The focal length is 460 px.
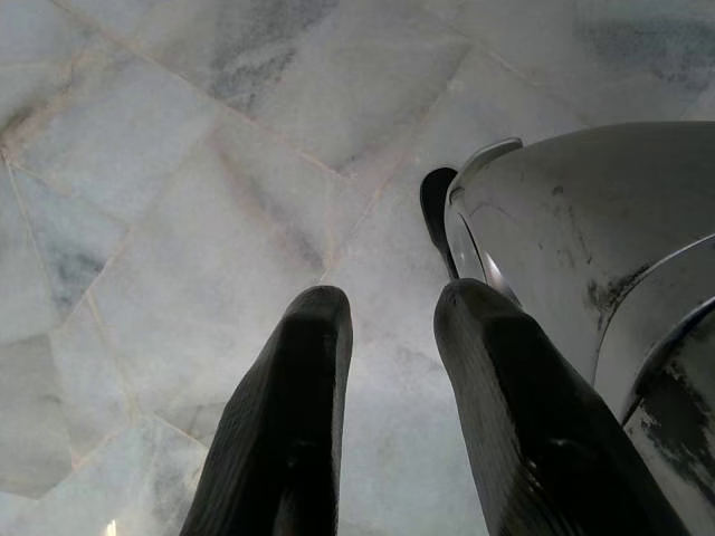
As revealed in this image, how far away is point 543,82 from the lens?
604mm

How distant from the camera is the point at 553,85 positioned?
0.603 metres

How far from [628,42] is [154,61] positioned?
645 millimetres

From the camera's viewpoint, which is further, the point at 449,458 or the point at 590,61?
the point at 449,458

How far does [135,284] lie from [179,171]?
7.18 inches

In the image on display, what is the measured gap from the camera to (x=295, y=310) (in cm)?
8.4

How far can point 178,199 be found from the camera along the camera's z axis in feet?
2.188

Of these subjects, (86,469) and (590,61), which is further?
(86,469)

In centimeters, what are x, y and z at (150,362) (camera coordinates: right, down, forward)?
(-32.0, 14.5, 69.9)

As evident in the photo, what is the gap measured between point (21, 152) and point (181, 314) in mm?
340

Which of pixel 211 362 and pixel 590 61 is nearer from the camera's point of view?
pixel 590 61

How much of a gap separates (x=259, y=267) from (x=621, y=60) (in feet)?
1.844

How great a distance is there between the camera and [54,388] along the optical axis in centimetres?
72.0

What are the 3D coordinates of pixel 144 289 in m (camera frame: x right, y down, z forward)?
(-0.323, 0.034, 0.688)

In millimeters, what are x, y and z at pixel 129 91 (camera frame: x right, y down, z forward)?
(-333, -255, 659)

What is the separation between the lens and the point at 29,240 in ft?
2.290

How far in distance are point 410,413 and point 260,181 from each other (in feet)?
1.304

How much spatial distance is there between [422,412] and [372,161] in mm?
366

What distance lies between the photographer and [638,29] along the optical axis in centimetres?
59.3

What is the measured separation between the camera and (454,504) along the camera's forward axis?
2.212 ft

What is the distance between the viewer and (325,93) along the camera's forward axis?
24.82 inches
